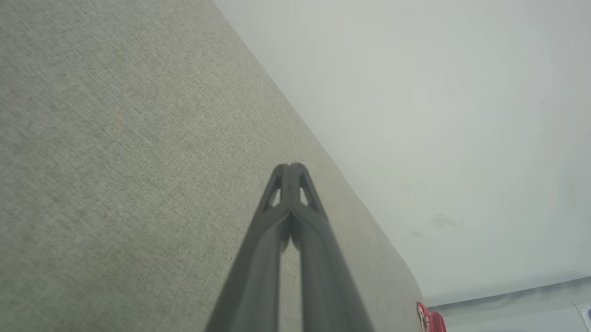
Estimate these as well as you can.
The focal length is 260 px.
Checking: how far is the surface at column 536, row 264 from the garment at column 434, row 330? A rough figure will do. roughly 0.66 meters
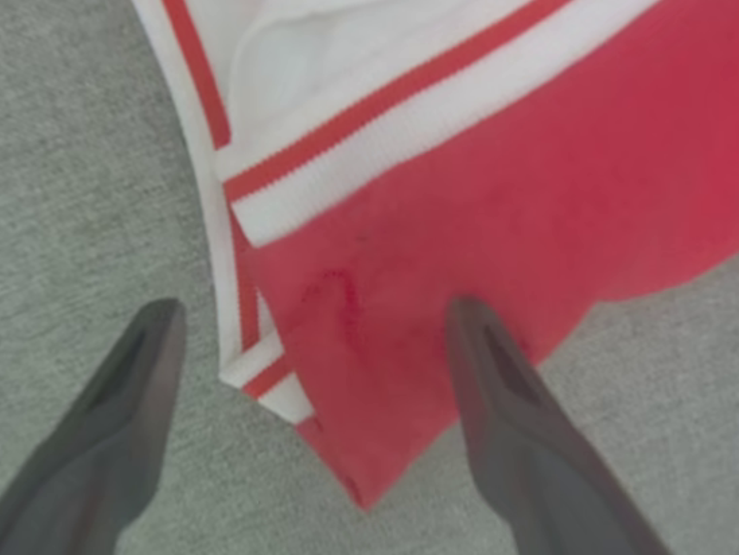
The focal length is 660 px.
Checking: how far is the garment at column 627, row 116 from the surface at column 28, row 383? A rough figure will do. roughly 0.12 meters
